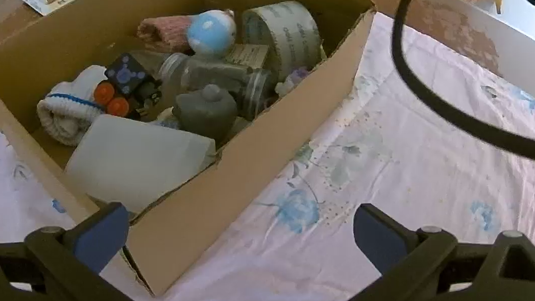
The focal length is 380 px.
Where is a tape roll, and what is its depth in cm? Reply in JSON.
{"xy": [286, 28], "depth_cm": 33.1}
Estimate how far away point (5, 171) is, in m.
0.294
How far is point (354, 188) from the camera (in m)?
0.304
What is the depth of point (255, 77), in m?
0.324
